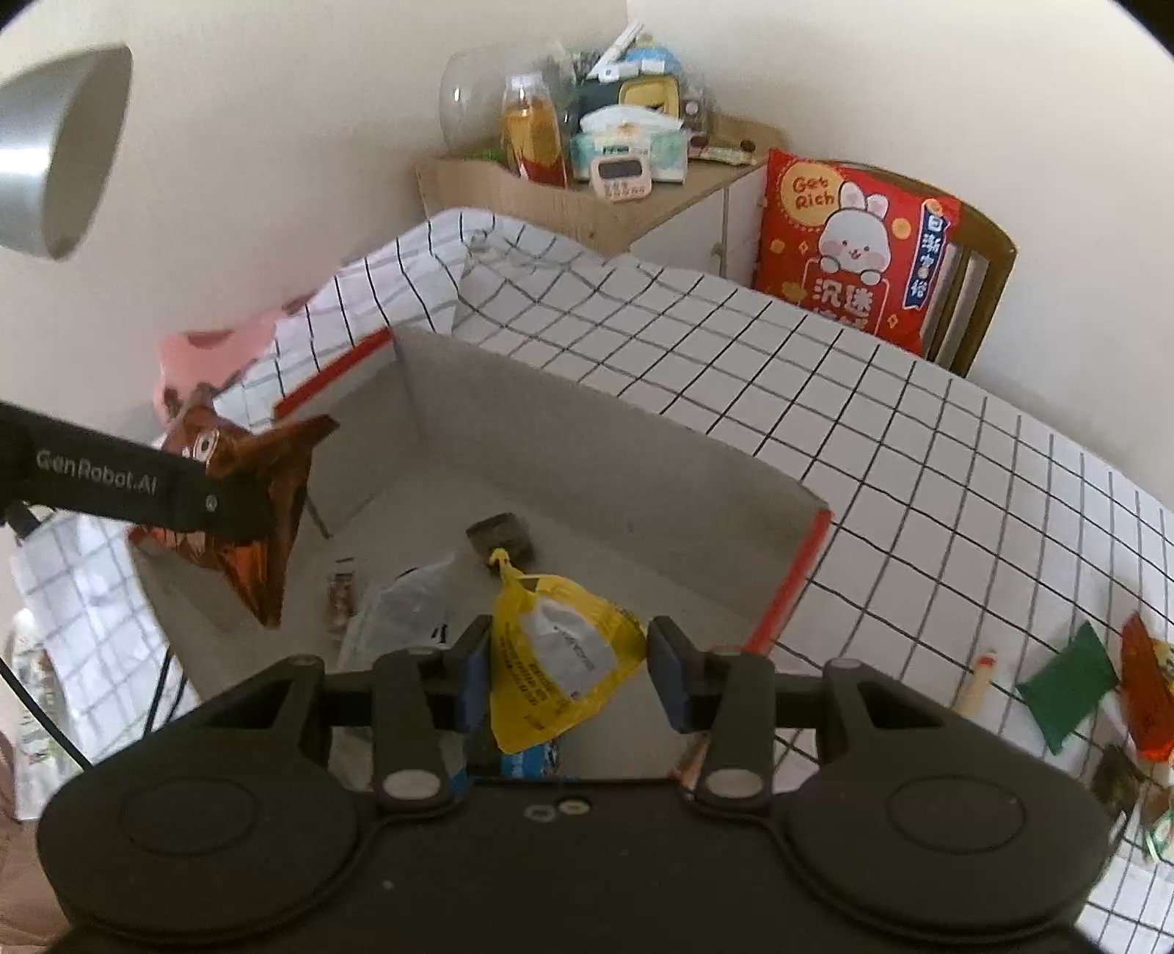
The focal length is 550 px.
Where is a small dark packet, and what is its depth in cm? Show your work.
Location: (499, 531)
Opposite edges: (478, 555), (529, 536)
Size in the image = sqrt((529 - 478)^2 + (555 - 536)^2) = 54 px
True size ≈ 3.1 cm
Distance = focal length * true size / size in the image = 550 * 3.1 / 54 = 31.6 cm
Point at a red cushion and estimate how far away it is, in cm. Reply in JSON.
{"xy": [851, 249], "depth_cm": 75.9}
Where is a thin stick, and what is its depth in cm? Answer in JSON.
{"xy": [976, 682], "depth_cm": 23.1}
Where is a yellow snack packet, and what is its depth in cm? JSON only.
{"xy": [557, 652], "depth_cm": 12.2}
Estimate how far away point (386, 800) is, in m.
0.05
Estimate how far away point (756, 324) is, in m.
0.46
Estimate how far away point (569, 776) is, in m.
0.24
